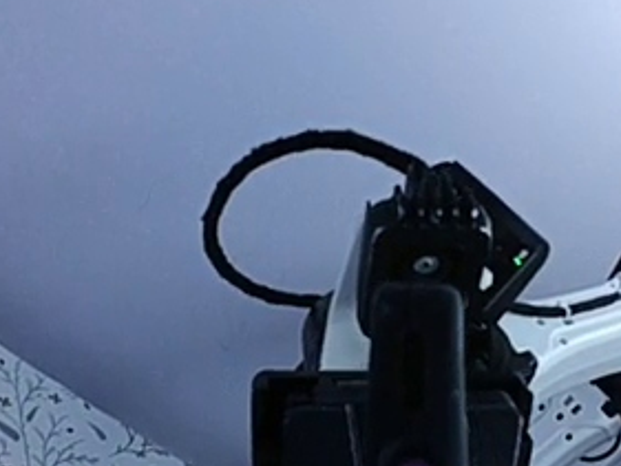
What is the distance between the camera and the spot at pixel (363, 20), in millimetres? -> Close to 676 mm.
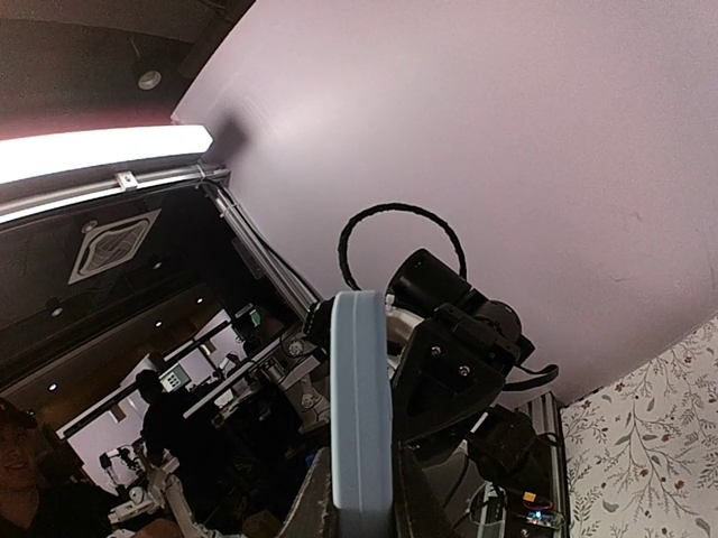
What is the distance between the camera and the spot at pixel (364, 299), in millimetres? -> Close to 86 mm.
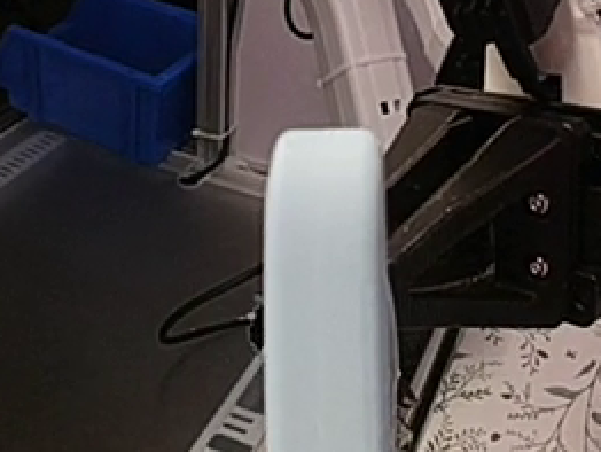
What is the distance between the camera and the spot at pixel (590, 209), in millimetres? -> Close to 232 mm.
